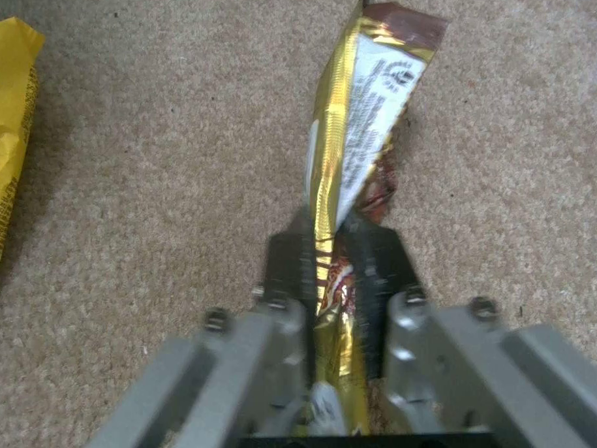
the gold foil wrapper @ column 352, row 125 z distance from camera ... 97mm
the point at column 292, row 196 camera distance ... 115mm
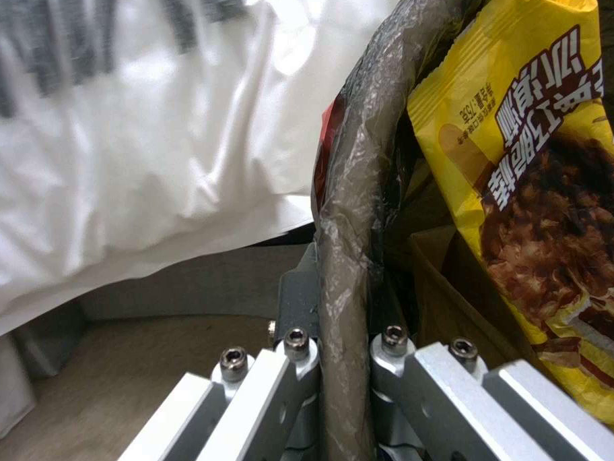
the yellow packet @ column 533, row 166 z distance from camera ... 124mm
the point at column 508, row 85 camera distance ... 120mm
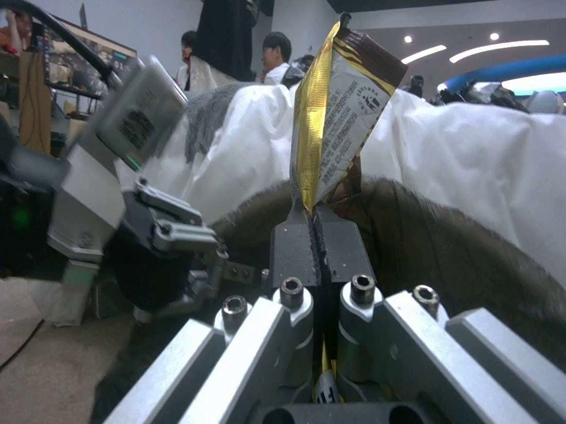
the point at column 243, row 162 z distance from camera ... 405mm
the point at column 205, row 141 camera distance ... 480mm
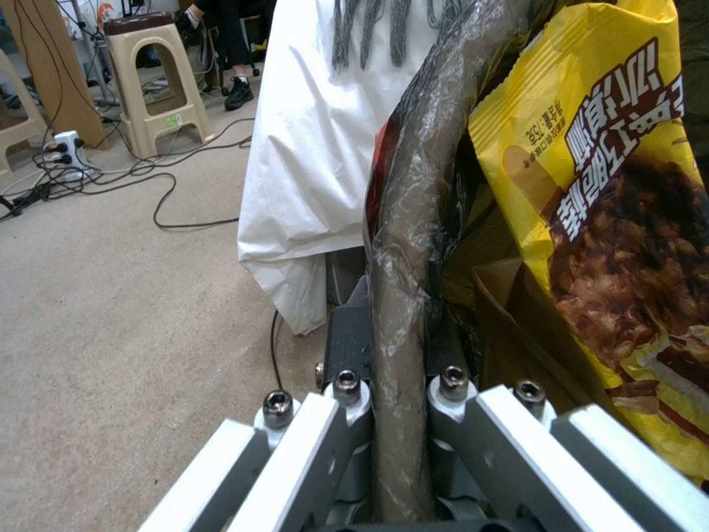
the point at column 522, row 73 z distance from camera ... 121mm
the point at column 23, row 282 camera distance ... 902mm
